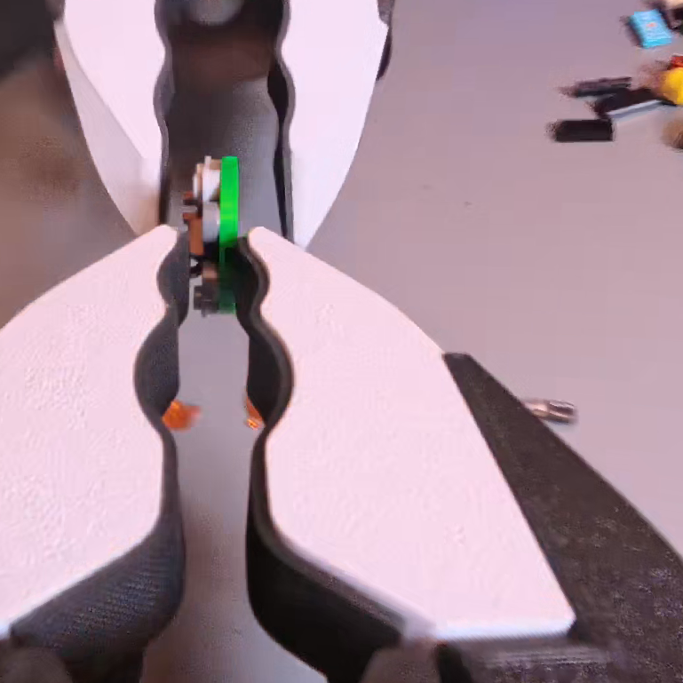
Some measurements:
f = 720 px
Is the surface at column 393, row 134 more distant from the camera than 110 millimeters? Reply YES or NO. YES.
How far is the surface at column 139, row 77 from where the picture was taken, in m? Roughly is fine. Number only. 0.15
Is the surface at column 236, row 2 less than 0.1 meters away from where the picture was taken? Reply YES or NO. NO.
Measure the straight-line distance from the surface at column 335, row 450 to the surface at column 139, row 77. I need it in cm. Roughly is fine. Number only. 11
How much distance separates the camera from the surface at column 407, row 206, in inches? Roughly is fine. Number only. 9
